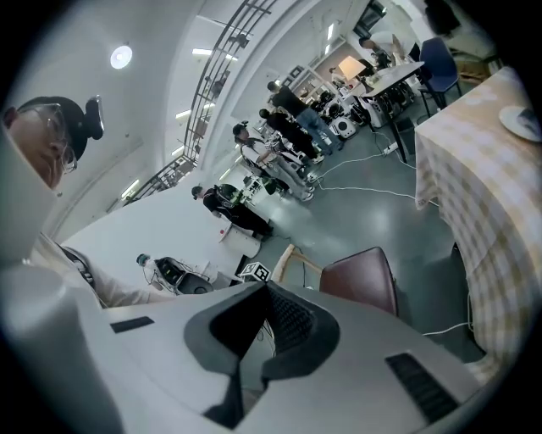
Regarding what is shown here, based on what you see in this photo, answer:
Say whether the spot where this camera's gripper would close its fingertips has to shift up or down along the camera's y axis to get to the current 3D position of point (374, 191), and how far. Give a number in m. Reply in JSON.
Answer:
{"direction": "up", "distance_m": 0.336}

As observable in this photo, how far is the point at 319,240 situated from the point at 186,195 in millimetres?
2526

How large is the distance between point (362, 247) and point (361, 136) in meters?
2.035

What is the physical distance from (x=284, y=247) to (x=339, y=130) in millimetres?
2502

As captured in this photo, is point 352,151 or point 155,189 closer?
point 352,151

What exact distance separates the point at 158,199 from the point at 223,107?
2562mm

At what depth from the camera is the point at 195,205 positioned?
233.6 centimetres

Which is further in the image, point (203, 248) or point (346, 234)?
point (203, 248)

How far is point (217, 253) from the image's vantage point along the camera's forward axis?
2192 millimetres

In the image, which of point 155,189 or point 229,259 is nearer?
point 229,259

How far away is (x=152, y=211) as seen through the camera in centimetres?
185.9

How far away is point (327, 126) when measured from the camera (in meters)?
2.006

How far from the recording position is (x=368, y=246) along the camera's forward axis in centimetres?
89.1

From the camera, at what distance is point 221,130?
293.4 cm

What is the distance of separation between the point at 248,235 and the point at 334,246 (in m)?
1.708

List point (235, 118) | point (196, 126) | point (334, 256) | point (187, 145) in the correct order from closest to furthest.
point (334, 256)
point (235, 118)
point (196, 126)
point (187, 145)

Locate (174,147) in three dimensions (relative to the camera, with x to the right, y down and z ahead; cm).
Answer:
(-382.4, -288.7, 416.1)

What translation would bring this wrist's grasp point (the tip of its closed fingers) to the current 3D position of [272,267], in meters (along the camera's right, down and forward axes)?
(0.073, 0.684, 1.765)

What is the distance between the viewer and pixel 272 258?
2.012m

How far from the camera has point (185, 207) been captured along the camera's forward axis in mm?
2228

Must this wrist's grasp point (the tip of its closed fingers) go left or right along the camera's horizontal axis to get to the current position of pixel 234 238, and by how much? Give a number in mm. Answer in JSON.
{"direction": "left", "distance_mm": 627}

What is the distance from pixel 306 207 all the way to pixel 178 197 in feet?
7.974

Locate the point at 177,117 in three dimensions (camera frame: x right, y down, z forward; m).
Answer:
(-3.255, -3.648, 3.327)

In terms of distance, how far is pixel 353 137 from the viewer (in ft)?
6.312

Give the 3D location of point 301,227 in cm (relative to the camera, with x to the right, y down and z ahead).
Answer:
(50.2, 13.2, 185.8)

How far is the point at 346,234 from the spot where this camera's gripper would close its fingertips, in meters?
1.309

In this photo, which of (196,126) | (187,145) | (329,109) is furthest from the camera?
(187,145)
